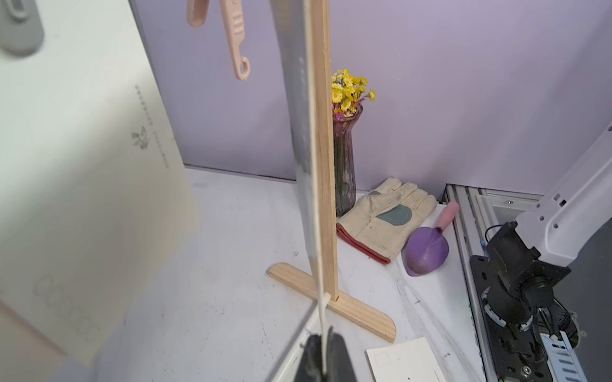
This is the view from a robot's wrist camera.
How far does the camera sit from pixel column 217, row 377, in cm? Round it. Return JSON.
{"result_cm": 42}
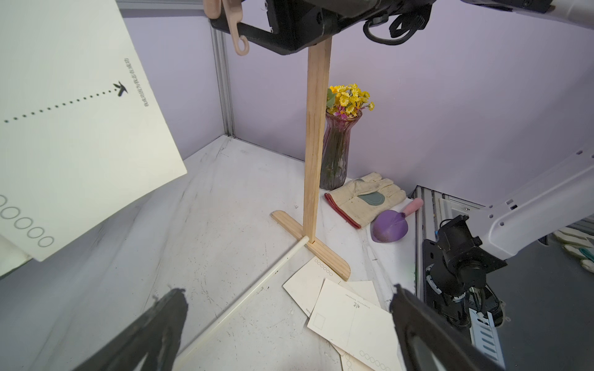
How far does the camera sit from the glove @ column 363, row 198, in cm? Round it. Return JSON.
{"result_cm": 59}
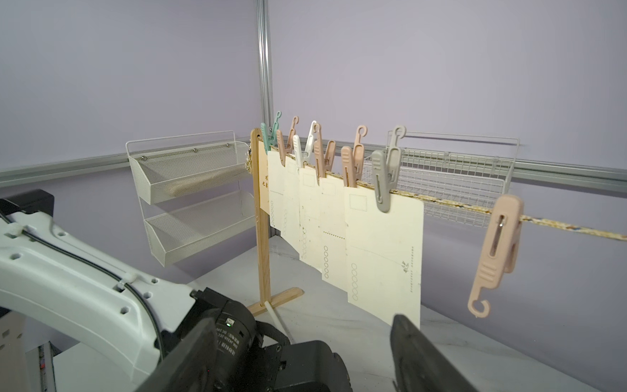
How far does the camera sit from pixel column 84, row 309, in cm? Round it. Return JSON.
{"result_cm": 19}
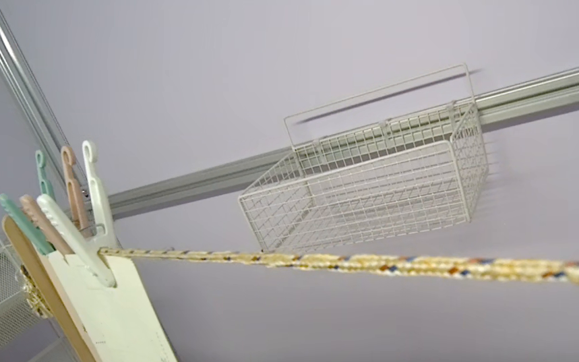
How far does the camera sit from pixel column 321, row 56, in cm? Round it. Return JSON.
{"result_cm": 63}
